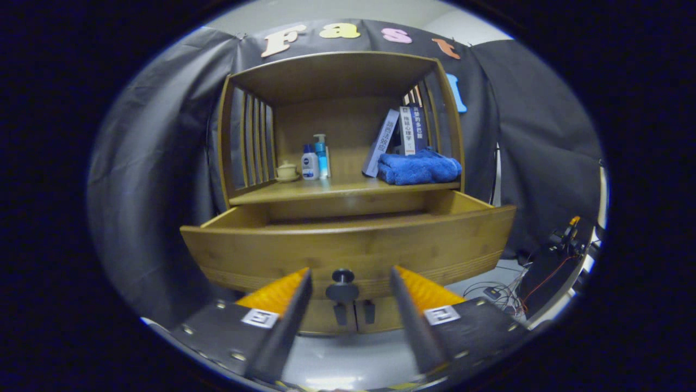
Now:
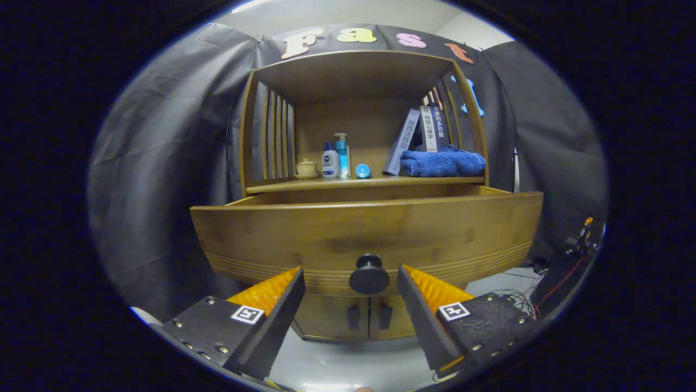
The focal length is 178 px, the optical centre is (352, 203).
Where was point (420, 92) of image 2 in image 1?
[401, 90]
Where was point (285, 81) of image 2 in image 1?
[262, 85]
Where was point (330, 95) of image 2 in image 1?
[308, 95]
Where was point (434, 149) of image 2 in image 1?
[412, 152]
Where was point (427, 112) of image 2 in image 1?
[406, 113]
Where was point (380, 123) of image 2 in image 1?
[360, 122]
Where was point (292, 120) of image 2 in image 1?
[271, 121]
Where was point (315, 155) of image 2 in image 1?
[295, 157]
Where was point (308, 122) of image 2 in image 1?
[287, 122]
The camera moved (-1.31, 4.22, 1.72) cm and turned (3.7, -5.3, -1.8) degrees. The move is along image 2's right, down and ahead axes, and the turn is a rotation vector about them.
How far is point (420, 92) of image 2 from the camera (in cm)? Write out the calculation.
In image 1: (401, 90)
Lens distortion: too large to triangulate
Depth by eye ≈ 52.7 cm
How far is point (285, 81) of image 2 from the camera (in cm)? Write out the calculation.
In image 1: (262, 85)
Lens distortion: too large to triangulate
Depth by eye ≈ 40.4 cm
